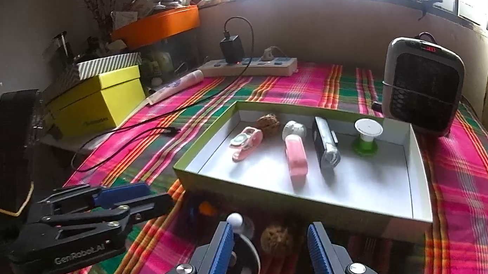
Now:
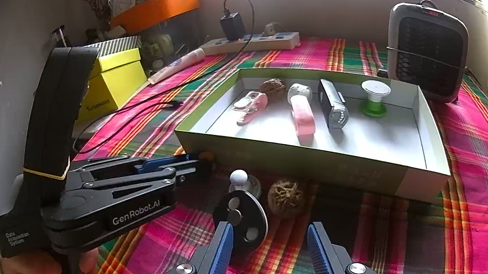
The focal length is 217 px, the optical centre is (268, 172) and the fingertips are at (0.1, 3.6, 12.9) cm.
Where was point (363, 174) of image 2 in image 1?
[350, 220]
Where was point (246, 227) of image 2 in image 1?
[241, 267]
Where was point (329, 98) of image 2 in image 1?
[322, 139]
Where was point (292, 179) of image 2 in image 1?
[284, 222]
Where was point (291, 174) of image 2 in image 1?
[283, 214]
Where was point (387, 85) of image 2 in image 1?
[380, 124]
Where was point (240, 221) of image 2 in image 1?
[235, 263]
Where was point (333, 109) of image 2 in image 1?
[326, 151]
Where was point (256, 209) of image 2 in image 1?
[249, 250]
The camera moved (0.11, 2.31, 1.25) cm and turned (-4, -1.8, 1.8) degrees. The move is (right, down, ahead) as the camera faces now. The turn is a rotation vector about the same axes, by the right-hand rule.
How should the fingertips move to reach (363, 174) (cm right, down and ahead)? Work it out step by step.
Same point in image 1: (350, 220)
Lens distortion: too large to triangulate
Depth by eye ≈ 14.7 cm
Right of the camera ≈ 6.9 cm
Down from the camera ≈ 0.1 cm
Offset = (right, down, depth) - fingertips = (6.9, 0.1, 14.7) - (0.1, 3.6, 12.9) = (6.8, -3.5, 1.8) cm
Is that point where the fingertips would close? no
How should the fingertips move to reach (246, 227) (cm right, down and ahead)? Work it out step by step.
Same point in image 1: (241, 267)
Lens distortion: too large to triangulate
Depth by eye ≈ 13.9 cm
Right of the camera = (x - centre x) × depth / focal length = (246 - 268) × 13.9 / 217 = -1.4 cm
Down from the camera = (y - centre y) × depth / focal length = (227 - 172) × 13.9 / 217 = 3.5 cm
Offset = (right, down, depth) - fingertips = (-1.4, 3.5, 13.9) - (0.1, 3.6, 12.9) = (-1.5, -0.1, 1.0) cm
Is that point where the fingertips would close? maybe
